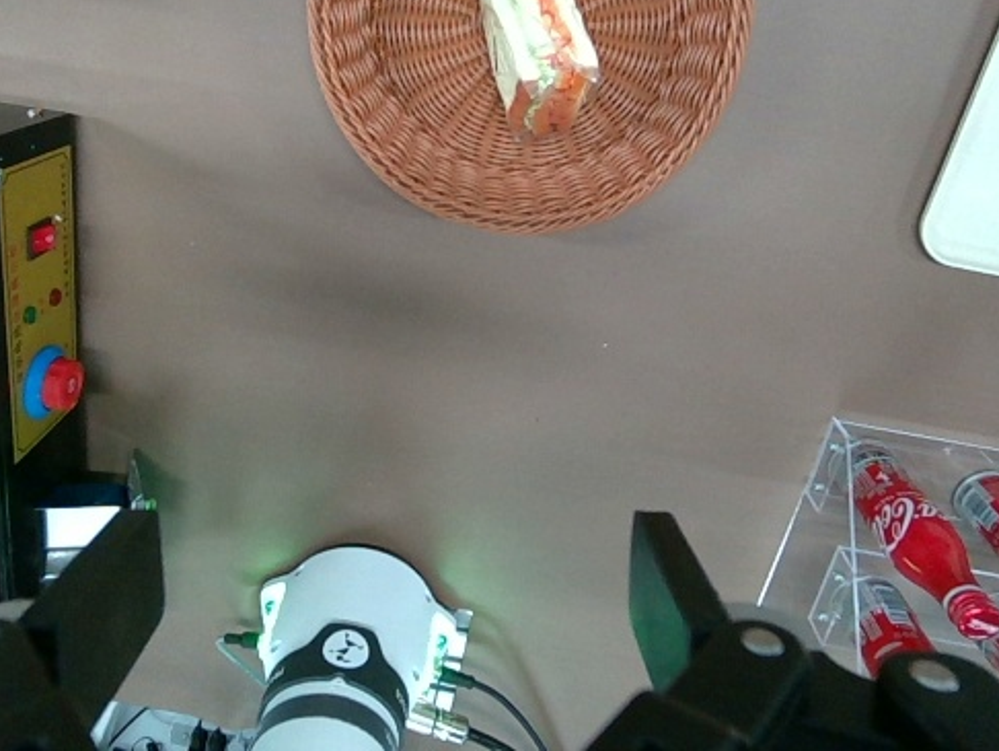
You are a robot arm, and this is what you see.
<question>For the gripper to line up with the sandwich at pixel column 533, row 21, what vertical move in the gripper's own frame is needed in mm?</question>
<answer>146 up</answer>
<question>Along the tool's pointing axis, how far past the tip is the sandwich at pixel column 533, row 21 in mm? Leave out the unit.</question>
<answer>345</answer>
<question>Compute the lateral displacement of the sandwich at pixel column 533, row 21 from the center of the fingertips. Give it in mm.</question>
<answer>57 right</answer>
